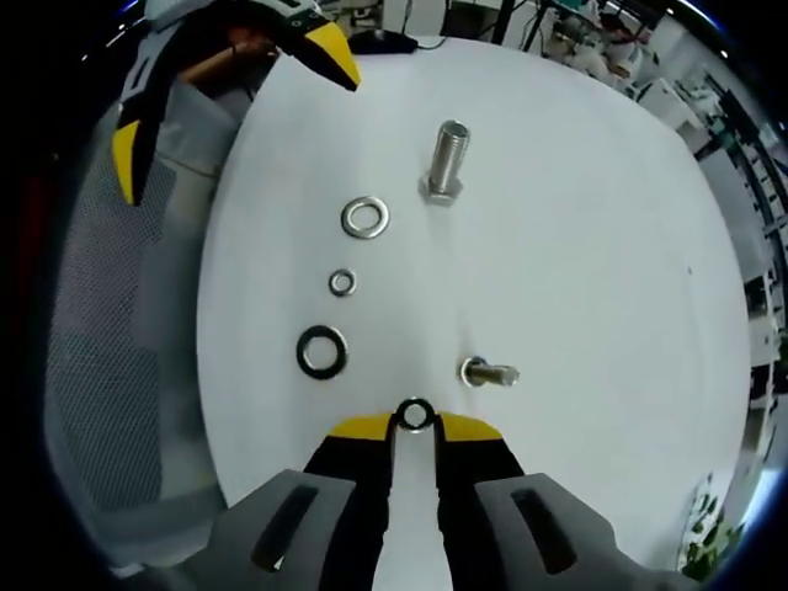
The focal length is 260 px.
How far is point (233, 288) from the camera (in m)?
0.167
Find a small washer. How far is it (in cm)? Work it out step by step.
Position in the image: (365, 202)
Opposite edges: (341, 217), (388, 217)
Size in the image = 388 - 341 = 47 px
Physical size ≈ 3.4 cm
Distance from the camera = focal length × physical size / size in the image = 260 × 3.4 / 47 = 18.8 cm
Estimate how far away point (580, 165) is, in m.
0.214
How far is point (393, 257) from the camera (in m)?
0.177
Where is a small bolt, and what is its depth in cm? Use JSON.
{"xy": [477, 372], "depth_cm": 14.1}
